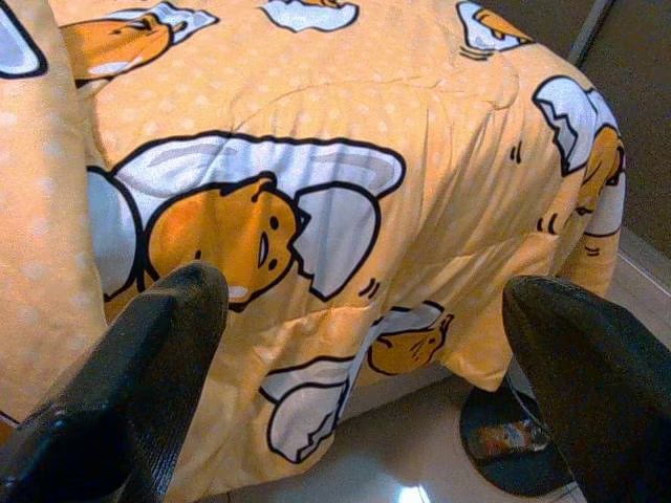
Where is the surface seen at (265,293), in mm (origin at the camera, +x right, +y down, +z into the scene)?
(-57, 38, 363)

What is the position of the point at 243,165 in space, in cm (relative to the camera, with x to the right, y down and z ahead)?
(-6.6, -6.2, 31.9)

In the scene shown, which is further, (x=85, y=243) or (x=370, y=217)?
(x=370, y=217)

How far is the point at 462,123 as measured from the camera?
1.295 ft

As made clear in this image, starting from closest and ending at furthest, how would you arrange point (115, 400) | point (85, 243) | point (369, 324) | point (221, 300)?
point (115, 400) → point (221, 300) → point (85, 243) → point (369, 324)

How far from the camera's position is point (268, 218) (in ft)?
1.102

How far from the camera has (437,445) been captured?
2.594ft

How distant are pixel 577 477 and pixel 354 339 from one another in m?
0.343

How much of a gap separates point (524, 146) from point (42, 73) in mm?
416

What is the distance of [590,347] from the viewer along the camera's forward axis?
7.1 cm

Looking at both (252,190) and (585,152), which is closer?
(252,190)

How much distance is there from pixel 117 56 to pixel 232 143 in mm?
129

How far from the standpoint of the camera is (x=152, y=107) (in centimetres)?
31.0

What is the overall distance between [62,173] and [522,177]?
40.9 cm

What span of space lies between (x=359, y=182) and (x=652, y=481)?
30.9 centimetres

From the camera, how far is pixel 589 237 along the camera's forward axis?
0.597 m

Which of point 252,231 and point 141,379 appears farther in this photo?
point 252,231

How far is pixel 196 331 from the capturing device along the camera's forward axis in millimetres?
83

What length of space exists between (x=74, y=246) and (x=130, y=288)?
0.053 meters

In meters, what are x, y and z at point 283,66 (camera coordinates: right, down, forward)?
(-0.042, -0.156, 0.366)

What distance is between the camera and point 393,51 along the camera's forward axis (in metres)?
0.416

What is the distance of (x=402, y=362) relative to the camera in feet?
1.860

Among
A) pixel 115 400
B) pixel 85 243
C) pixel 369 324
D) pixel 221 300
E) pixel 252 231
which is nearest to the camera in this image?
pixel 115 400
